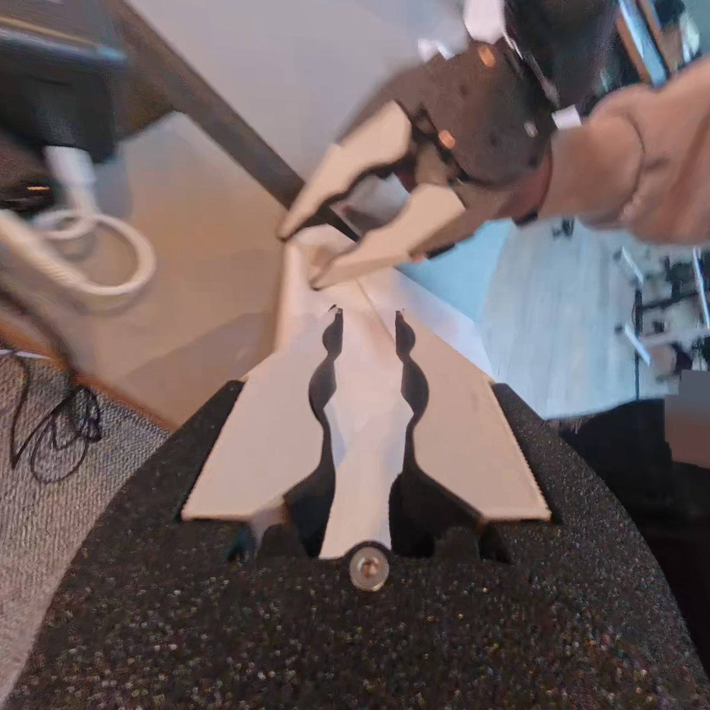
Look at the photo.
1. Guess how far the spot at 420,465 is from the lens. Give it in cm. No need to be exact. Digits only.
7
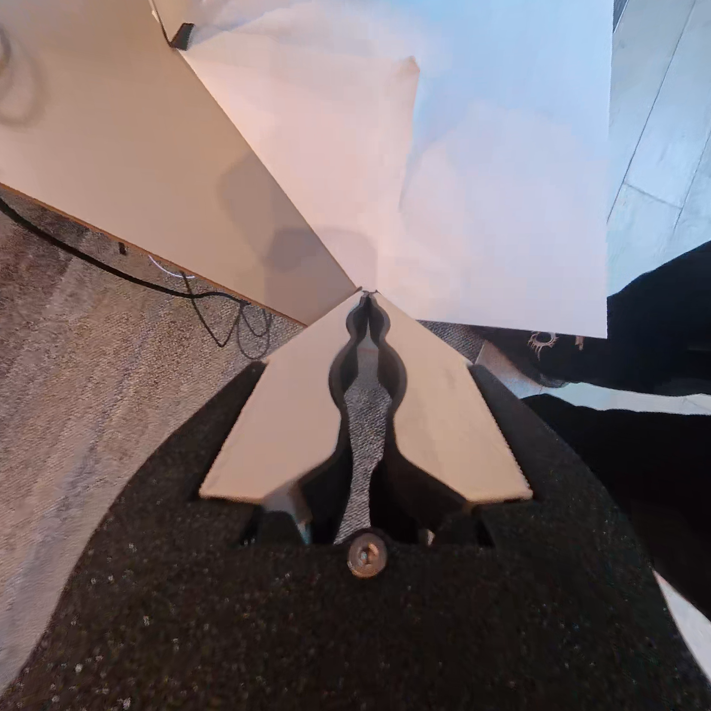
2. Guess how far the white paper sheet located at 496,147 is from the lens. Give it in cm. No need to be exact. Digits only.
15
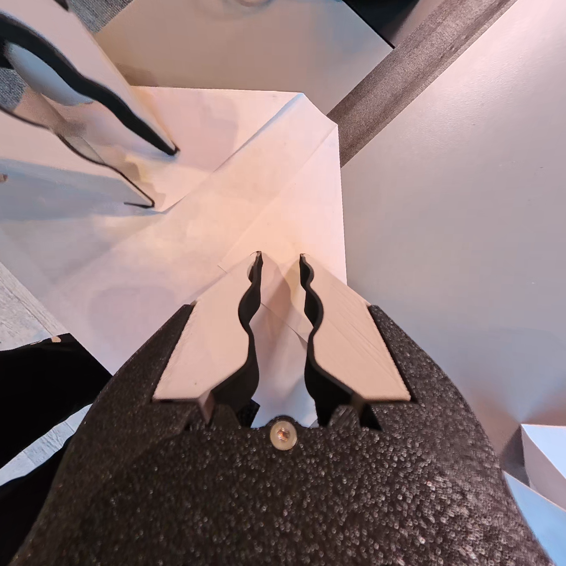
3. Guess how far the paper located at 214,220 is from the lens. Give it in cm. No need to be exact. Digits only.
16
